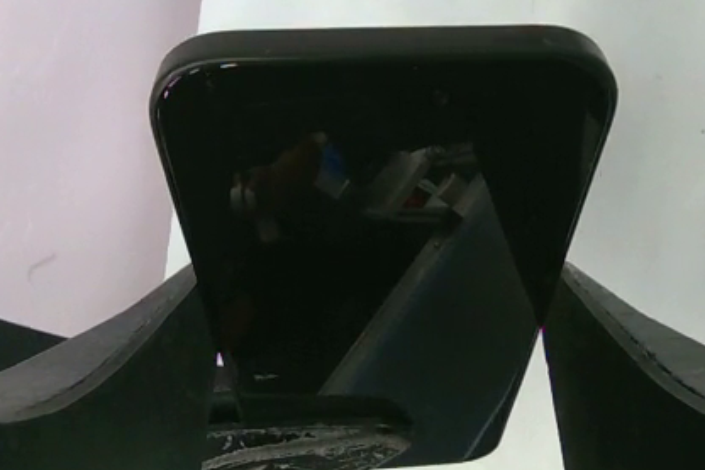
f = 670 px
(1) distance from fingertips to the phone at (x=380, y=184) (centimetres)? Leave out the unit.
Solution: 3.8
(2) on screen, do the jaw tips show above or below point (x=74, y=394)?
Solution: above
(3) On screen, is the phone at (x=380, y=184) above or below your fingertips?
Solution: above
